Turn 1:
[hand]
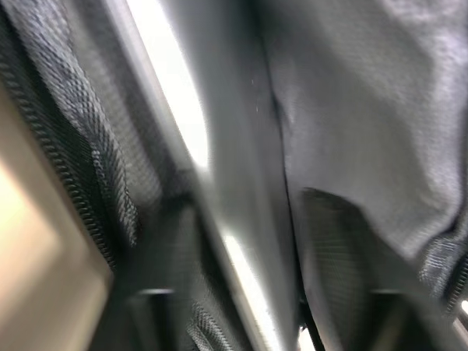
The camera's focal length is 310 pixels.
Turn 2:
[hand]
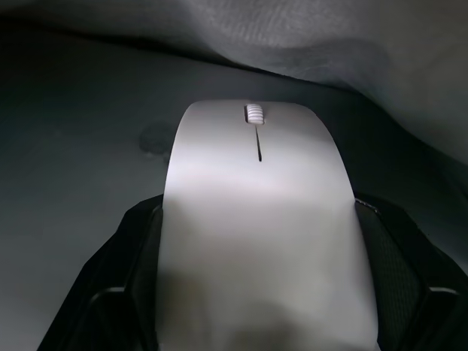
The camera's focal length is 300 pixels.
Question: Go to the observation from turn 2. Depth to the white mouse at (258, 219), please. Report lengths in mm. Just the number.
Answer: 78

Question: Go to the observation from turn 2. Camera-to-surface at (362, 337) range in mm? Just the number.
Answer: 70

